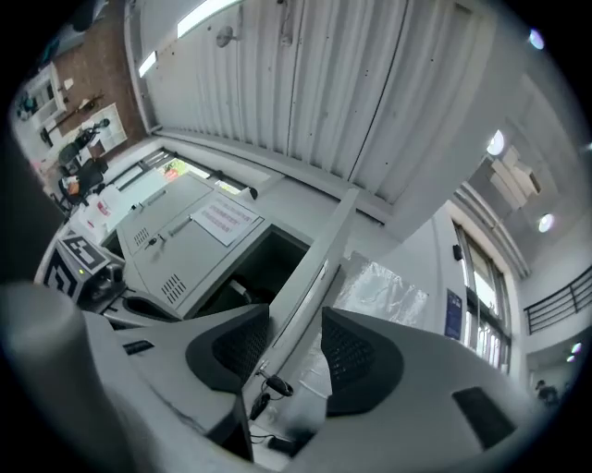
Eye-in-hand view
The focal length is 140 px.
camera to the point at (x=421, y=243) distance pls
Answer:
Roughly 111 cm.
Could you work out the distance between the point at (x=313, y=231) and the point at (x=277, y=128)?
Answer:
Roughly 116 cm.
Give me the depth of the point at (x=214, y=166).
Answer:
Roughly 176 cm.
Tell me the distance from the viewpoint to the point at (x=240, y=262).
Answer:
Roughly 39 cm.
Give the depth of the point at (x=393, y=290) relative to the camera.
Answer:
Roughly 45 cm.
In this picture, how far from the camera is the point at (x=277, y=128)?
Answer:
Roughly 125 cm.
